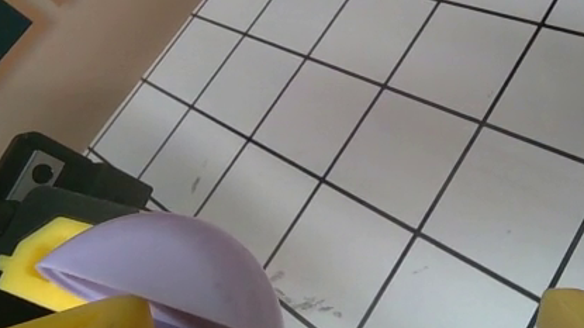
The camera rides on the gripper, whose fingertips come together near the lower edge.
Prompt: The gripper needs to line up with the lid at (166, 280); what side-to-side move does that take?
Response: Probably 2.8 centimeters left.

